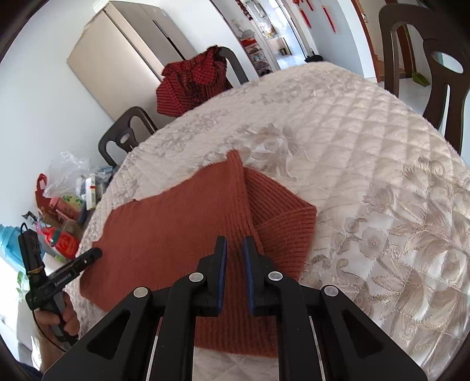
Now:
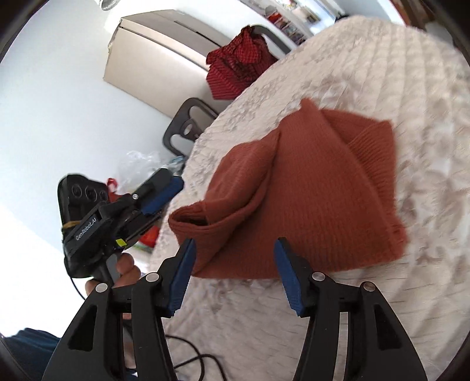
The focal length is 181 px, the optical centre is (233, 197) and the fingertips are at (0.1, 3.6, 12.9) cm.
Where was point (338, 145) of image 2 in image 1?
[246, 226]
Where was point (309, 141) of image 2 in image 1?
[220, 209]
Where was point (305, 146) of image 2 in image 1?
[214, 213]
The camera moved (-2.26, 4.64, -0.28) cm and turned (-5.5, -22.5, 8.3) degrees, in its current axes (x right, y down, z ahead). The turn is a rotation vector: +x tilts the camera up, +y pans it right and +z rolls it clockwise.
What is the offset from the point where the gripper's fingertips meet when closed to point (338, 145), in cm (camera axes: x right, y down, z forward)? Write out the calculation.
Same point in image 1: (246, 226)
Lens distortion: too large to triangulate
Depth by eye ~ 12.3 cm
Right of the camera ~ 8.4 cm
Down from the camera ~ -4.1 cm
Offset = (right, down, depth) - fingertips = (8.4, -4.1, 12.3) - (0.1, 3.6, 12.9) = (8.3, -7.7, -0.6) cm
Is that point where the fingertips would close? no
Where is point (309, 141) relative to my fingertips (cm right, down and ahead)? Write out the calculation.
Same point in image 1: (220, 209)
Lens distortion: too large to triangulate
Depth by eye ~ 15.5 cm
Right of the camera ~ 7.2 cm
Down from the camera ~ -5.2 cm
Offset = (right, down, depth) - fingertips = (7.2, -5.2, 15.5) - (0.1, 3.6, 12.9) = (7.1, -8.8, 2.6) cm
Is that point where the fingertips would close? no
